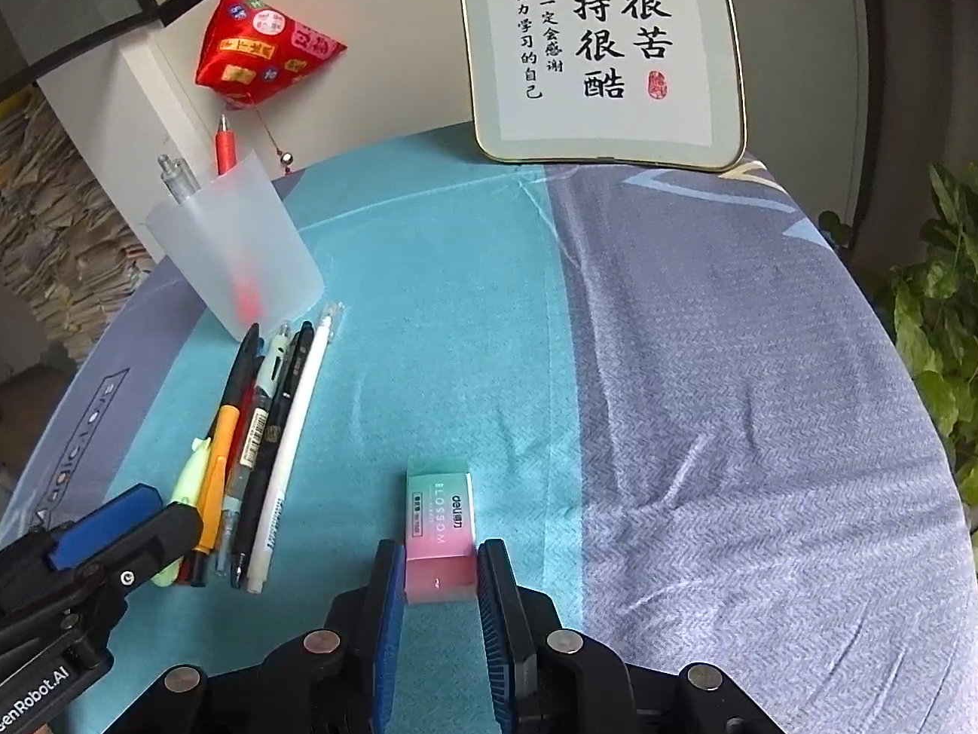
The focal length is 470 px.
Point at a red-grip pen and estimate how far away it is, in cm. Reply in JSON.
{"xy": [224, 141], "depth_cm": 20.9}
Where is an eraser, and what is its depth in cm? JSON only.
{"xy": [441, 542], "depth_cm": 12.7}
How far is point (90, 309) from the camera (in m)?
1.097
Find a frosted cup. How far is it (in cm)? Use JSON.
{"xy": [232, 240], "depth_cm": 20.5}
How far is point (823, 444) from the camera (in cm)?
11.8
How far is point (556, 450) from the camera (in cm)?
15.3
